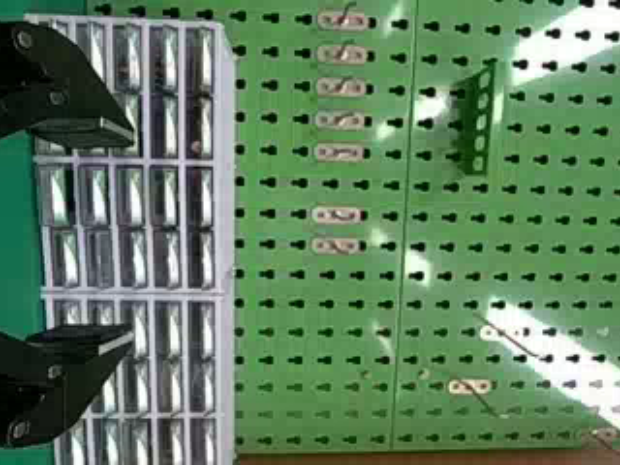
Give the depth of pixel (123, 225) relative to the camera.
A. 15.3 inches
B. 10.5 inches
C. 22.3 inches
C
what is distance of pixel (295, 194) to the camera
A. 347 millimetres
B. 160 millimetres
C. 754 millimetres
C
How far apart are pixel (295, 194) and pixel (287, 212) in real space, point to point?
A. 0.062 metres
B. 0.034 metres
B
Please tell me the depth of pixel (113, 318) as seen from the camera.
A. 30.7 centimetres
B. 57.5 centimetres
B
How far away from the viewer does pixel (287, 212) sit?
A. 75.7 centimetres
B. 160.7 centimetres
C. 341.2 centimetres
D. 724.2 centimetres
A
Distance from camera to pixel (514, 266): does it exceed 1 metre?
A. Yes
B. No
B
